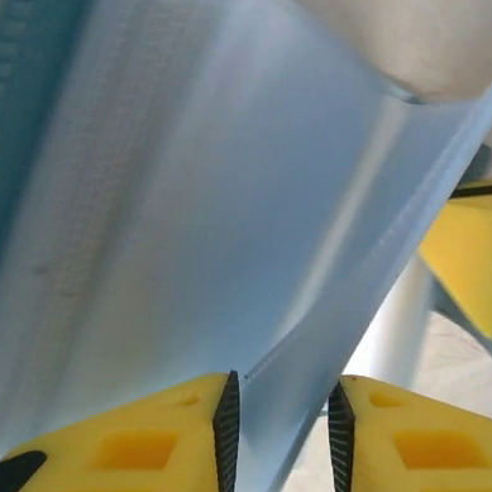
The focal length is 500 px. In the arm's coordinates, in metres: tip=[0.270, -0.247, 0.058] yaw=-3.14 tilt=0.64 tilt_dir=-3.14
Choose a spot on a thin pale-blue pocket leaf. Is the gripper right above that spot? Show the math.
Thin pale-blue pocket leaf: at (301, 287)
Where the gripper would land: (184, 295)
Error right in the image ≈ 0.034 m
Error up in the image ≈ -0.008 m
Image right, in the arm's axes = (cos(yaw), sin(yaw)) = (cos(-3.14), sin(-3.14)) = (-1.000, -0.002)
Image up, in the arm's axes = (-sin(yaw), cos(yaw)) = (0.002, -1.000)
Move = error right × image right + error up × image up = 0.034 × (-1.000, -0.002) + (-0.008) × (0.002, -1.000) = (-0.034, 0.008) m
Target = tip + move = (0.270, -0.247) + (-0.034, 0.008) = (0.236, -0.239) m
Distance to move = √((-0.034)² + 0.008²) = 0.035 m
Lined up (within 0.02 m)? 0.035 ≥ 0.02, so no
